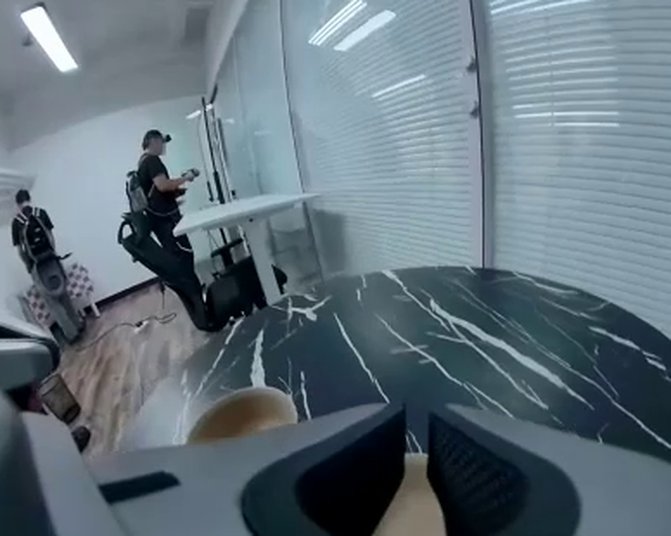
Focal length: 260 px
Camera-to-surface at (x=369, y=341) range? 15.3 inches
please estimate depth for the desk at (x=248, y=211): 43.3 inches
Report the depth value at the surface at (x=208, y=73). 125.0 inches
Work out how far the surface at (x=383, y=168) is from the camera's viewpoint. 33.5 inches
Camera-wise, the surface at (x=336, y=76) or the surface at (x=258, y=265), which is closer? the surface at (x=336, y=76)
